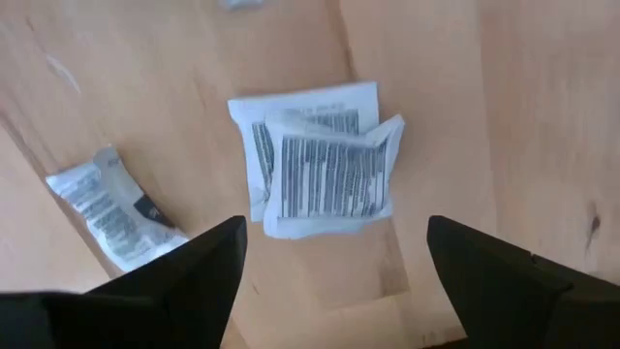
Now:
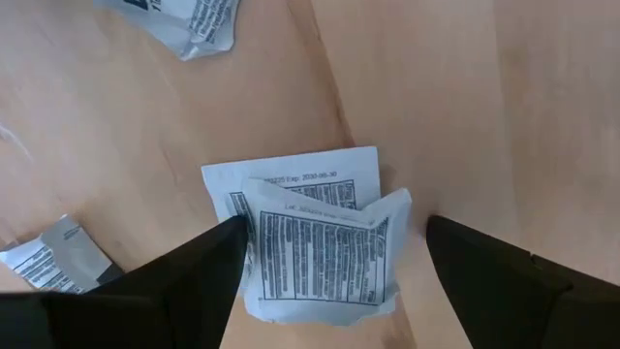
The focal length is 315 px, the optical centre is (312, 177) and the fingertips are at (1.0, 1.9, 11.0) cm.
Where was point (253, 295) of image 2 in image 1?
[272, 215]
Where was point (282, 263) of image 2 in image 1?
[300, 183]
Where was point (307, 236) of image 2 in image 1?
[323, 156]
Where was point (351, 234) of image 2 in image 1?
[358, 153]
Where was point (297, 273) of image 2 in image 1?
[312, 192]
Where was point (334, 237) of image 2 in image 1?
[345, 156]
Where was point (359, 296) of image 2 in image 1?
[362, 208]
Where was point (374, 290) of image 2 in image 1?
[374, 202]
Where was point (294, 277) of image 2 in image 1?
[309, 196]
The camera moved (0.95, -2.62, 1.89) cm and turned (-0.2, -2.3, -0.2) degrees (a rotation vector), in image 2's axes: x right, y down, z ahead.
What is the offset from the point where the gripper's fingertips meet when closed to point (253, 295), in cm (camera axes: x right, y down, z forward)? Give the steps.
In image 1: (272, 215)
Lens distortion: small
Corrected for the turn = (272, 215) rotated by (0.2, 2.3, 0.2) degrees = (285, 214)
Parallax in y = 214 - 295 = -81 px
Pixels from centre = 214 - 177 = 37 px
Depth = (focal length × move down - pixels from centre × move ahead) / parallax = (315 × (-2.62) - 37 × 1.89) / (-81) = (-825.3 - 69.93) / (-81) = -895.23 / (-81) = 11.1 cm
Right of the camera = (x - centre x) × depth / focal length = (253 - 312) × 11.1 / 315 = -2.1 cm
Down from the camera = (y - centre y) × depth / focal length = (295 - 177) × 11.1 / 315 = 4.2 cm
Offset = (right, down, depth) - fingertips = (-2.1, 4.2, 11.1) - (1.0, 1.9, 11.0) = (-3.1, 2.3, 0.1) cm
Between the fingers? no
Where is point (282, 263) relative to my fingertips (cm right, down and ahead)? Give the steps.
In image 1: (300, 183)
Lens distortion: small
Corrected for the turn = (300, 183) rotated by (0.2, 2.3, 0.2) degrees = (313, 182)
Parallax in y = 182 - 263 = -81 px
Pixels from centre = 182 - 177 = 5 px
Depth = (focal length × move down - pixels from centre × move ahead) / parallax = (315 × (-2.62) - 5 × 1.89) / (-81) = (-825.3 - 9.45) / (-81) = -834.75 / (-81) = 10.3 cm
Right of the camera = (x - centre x) × depth / focal length = (282 - 312) × 10.3 / 315 = -1.0 cm
Down from the camera = (y - centre y) × depth / focal length = (263 - 177) × 10.3 / 315 = 2.8 cm
Offset = (right, down, depth) - fingertips = (-1.0, 2.8, 10.3) - (1.0, 1.9, 11.0) = (-2.0, 0.9, -0.7) cm
Between the fingers? maybe
